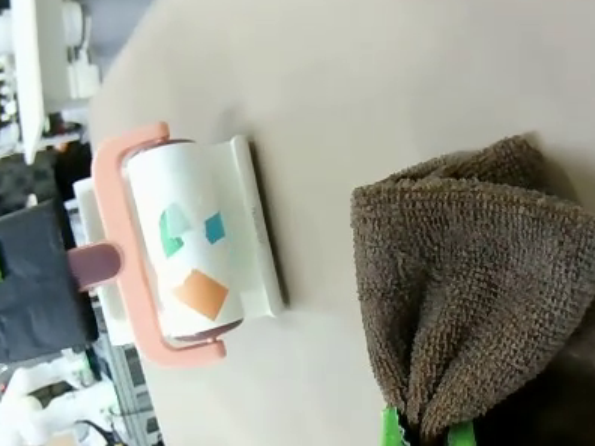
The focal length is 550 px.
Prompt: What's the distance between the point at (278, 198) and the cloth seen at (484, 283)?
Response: 0.182 m

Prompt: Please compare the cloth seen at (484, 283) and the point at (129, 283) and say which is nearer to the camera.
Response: the cloth seen at (484, 283)

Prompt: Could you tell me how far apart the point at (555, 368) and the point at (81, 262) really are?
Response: 0.233 m

